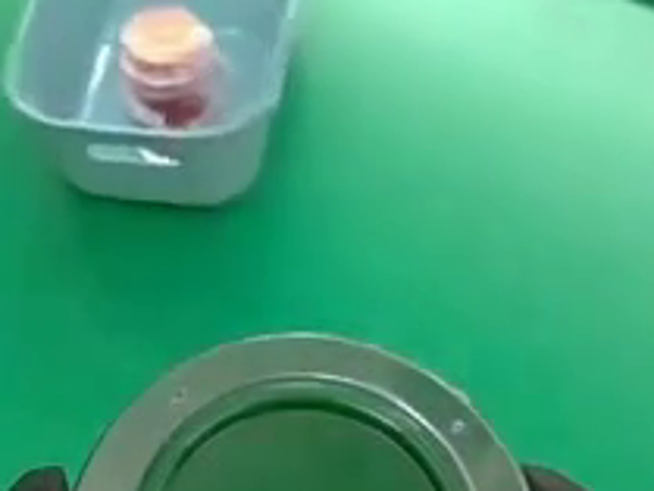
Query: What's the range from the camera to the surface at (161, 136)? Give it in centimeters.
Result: Approx. 37.4 centimeters.
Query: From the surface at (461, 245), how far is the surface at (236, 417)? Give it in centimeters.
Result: Approx. 33.6 centimeters.
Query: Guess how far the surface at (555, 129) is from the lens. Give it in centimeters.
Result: Approx. 45.9 centimeters.
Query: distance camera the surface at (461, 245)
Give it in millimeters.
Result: Approx. 425 millimeters.
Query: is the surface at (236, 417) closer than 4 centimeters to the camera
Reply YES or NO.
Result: NO.
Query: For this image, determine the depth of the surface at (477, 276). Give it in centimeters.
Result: Approx. 41.6 centimeters.
